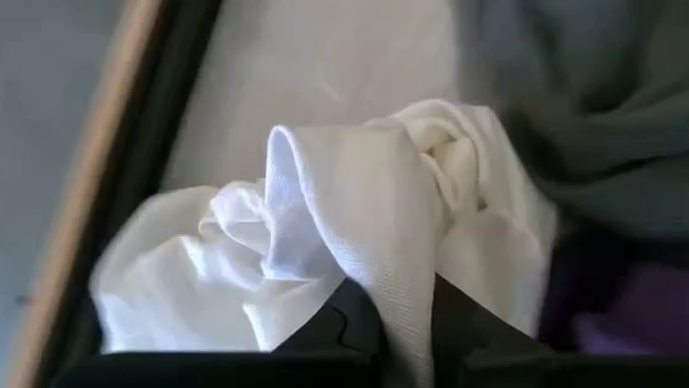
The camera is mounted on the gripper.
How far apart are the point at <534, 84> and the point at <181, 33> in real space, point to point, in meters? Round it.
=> 0.15 meters
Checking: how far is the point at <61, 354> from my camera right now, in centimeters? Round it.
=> 17 centimeters
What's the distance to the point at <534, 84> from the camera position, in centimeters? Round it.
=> 14 centimeters
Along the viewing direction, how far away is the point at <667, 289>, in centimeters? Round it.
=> 13 centimeters
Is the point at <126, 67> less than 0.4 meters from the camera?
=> yes
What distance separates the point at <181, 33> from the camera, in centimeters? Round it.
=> 18 centimeters
